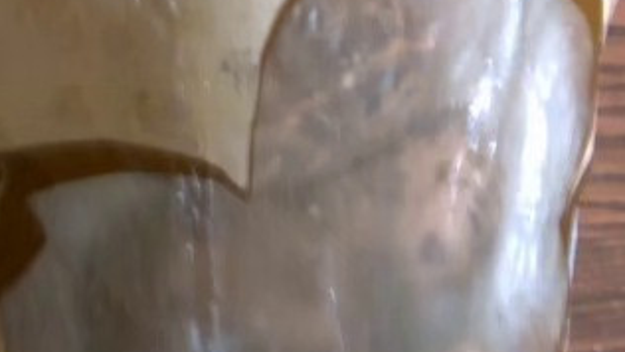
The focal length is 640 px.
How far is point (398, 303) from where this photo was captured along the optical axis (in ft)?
0.313

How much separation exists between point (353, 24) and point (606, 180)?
0.084 meters

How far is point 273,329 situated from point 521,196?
0.048 metres

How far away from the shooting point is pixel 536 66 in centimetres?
10.7

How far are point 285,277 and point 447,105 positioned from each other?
34mm

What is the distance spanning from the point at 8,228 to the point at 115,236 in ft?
0.039

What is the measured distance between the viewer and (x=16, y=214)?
0.068 metres

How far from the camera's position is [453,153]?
9.7 cm

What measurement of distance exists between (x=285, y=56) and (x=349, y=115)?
0.012 metres

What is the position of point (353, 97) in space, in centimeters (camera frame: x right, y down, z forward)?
(0.5, -1.0, 8.6)

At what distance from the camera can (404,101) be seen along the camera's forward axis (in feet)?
0.296

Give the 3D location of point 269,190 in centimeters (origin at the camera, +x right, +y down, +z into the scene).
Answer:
(-0.6, 0.2, 8.3)

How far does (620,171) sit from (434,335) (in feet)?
0.225

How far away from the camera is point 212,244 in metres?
0.079

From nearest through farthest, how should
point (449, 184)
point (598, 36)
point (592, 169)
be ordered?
point (449, 184) → point (598, 36) → point (592, 169)

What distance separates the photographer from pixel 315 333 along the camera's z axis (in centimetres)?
8.9

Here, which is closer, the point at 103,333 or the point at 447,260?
the point at 103,333

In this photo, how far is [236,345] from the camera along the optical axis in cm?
8.3

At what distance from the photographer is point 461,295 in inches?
4.00

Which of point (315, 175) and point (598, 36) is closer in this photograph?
point (315, 175)

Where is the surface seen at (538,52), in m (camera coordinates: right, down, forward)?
(0.035, -0.019, 0.106)

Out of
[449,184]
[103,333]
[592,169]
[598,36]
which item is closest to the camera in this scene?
[103,333]
